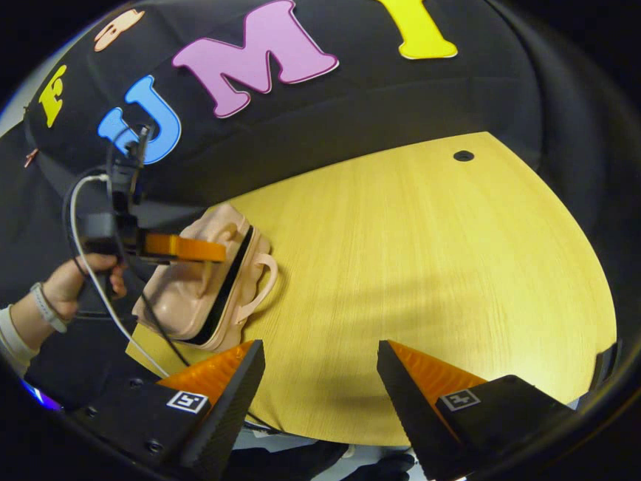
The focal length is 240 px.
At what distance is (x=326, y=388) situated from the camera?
0.888 feet

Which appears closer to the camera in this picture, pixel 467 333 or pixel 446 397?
pixel 446 397

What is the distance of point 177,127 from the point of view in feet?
1.76

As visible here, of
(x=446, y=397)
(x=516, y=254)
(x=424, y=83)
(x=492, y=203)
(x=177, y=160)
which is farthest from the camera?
(x=177, y=160)

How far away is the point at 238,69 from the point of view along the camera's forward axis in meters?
0.41

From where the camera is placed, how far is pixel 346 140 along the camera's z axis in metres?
0.61

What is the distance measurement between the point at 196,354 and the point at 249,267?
258 mm

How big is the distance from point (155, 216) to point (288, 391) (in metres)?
0.95

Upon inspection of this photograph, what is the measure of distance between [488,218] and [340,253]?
0.968 feet

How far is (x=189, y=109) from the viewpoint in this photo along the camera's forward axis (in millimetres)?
494

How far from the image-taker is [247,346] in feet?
0.42

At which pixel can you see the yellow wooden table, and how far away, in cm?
(431, 265), 34.3 cm

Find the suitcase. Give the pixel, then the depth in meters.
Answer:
(196, 295), 0.334 meters

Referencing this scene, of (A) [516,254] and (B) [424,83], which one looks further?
(B) [424,83]

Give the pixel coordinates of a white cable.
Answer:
(83,265)

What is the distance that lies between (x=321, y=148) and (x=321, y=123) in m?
0.09

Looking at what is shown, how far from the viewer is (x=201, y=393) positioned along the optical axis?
0.239 ft

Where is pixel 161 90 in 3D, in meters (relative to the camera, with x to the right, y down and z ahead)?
(-0.449, -0.489, 0.418)

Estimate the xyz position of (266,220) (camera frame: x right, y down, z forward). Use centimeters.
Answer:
(-15.0, -6.4, 65.0)

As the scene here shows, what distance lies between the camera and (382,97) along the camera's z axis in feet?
1.57
